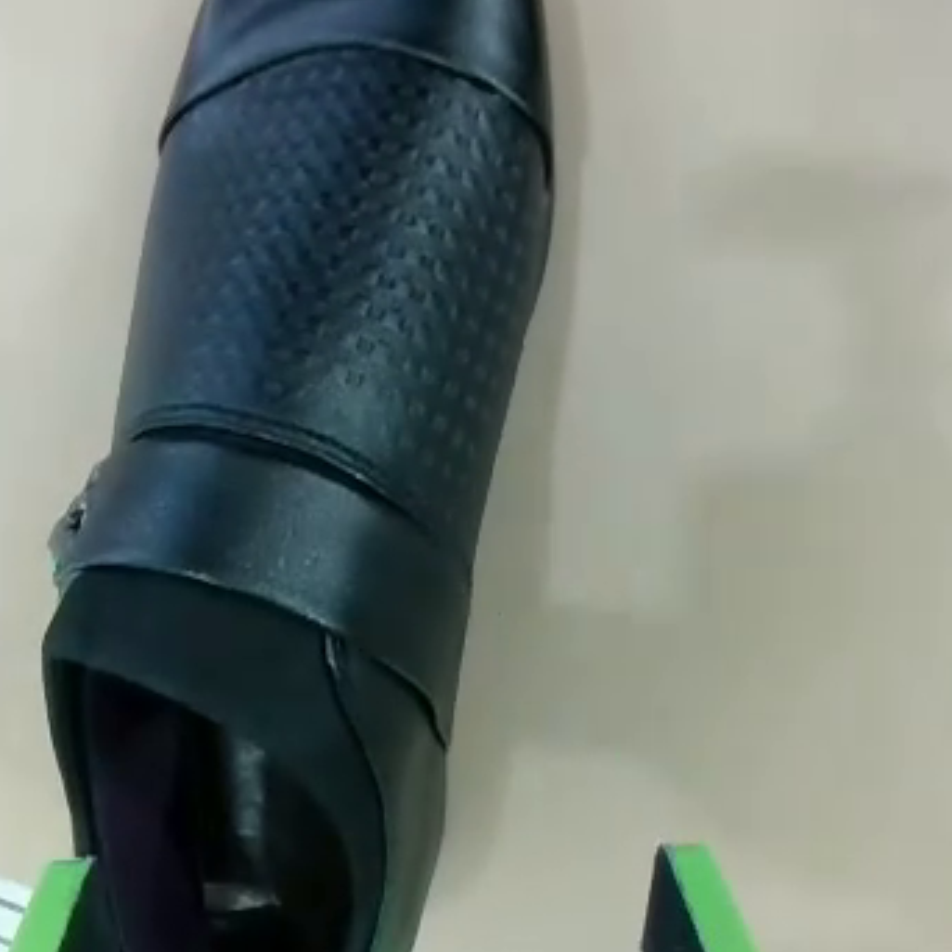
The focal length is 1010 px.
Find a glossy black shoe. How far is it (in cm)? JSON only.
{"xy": [268, 541], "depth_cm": 15.3}
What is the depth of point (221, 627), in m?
0.150
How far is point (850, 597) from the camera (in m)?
0.208
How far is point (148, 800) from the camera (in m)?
0.184
